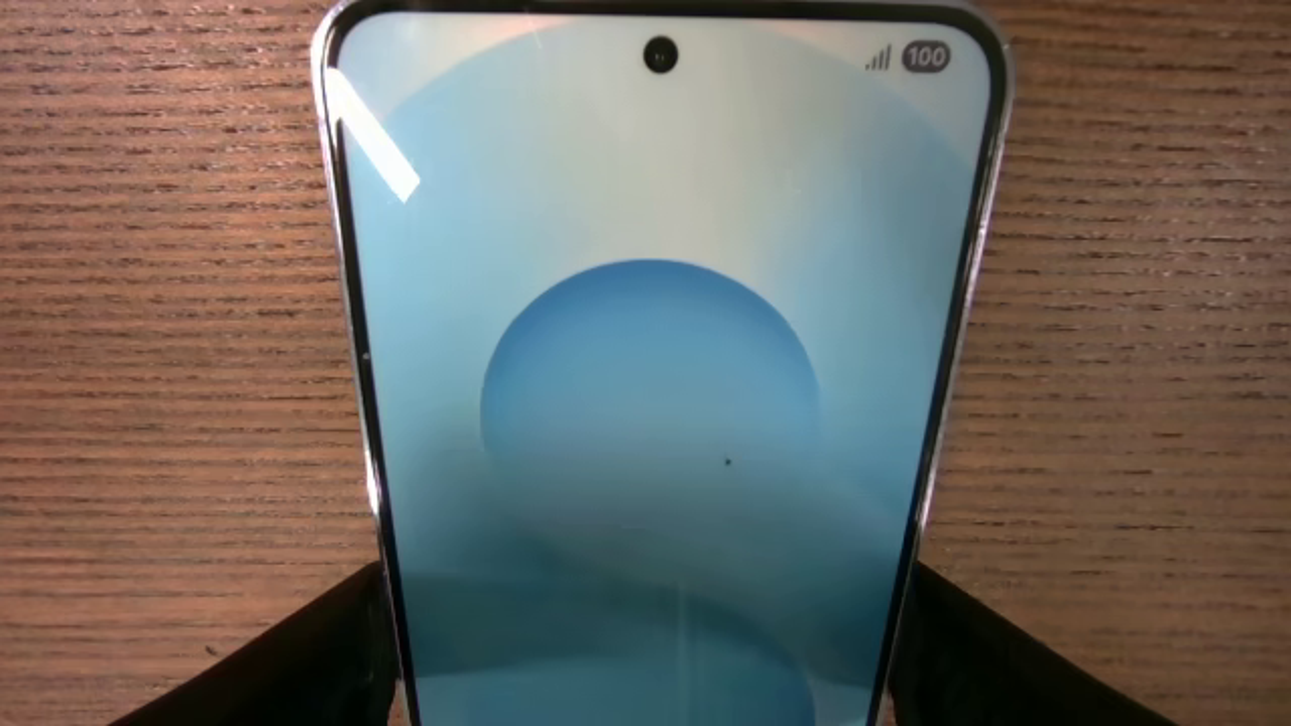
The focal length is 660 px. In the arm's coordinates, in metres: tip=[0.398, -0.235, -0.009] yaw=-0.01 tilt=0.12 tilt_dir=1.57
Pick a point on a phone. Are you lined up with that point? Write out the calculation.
Phone: pixel (650, 345)
Spot straight below the gripper: (639, 597)
Offset right in the picture ≈ 0.002 m
Offset up in the picture ≈ 0.041 m
Picture right, in the arm's axes = (cos(yaw), sin(yaw)) = (cos(-0.01), sin(-0.01)) = (1.000, -0.010)
Picture up, in the arm's axes = (-sin(yaw), cos(yaw)) = (0.010, 1.000)
Move = offset right × picture right + offset up × picture up = 0.002 × (1.000, -0.010) + 0.041 × (0.010, 1.000) = (0.002, 0.041) m
Goal = tip + move = (0.398, -0.235) + (0.002, 0.041) = (0.400, -0.194) m
Length of the move = √(0.002² + 0.041²) = 0.041 m
Lined up (within 0.02 m)? 0.041 ≥ 0.02, so no
